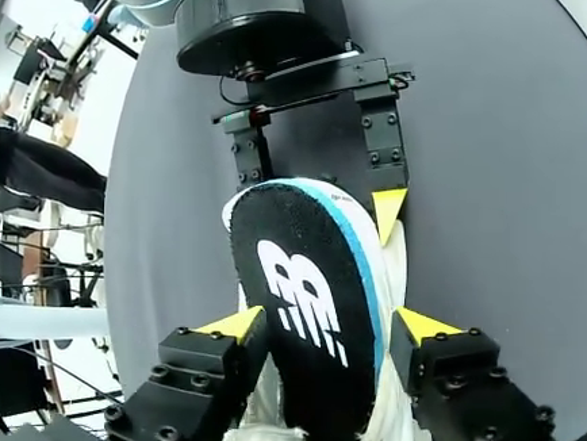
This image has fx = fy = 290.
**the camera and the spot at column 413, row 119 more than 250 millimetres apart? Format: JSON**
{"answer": false}

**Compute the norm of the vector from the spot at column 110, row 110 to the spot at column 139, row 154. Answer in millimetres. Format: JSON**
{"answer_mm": 2502}

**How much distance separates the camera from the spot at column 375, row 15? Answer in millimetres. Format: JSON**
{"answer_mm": 230}

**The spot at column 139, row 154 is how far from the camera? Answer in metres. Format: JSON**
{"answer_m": 0.357}

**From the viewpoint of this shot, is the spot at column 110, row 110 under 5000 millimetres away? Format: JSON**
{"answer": true}

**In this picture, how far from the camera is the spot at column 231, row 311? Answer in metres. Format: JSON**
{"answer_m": 0.246}

